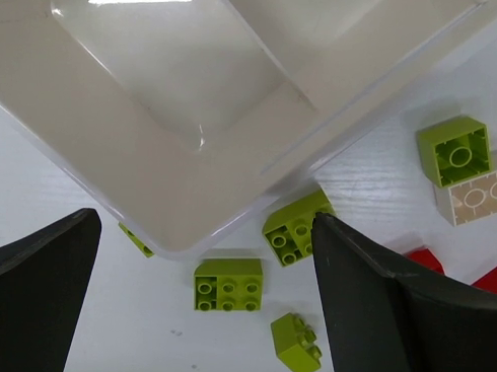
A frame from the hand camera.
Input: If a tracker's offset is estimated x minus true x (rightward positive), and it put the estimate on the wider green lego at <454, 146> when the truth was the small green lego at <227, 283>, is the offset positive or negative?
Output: positive
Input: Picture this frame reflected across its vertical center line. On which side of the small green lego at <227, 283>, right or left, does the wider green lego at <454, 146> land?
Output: left
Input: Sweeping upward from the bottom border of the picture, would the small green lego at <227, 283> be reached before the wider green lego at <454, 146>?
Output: yes
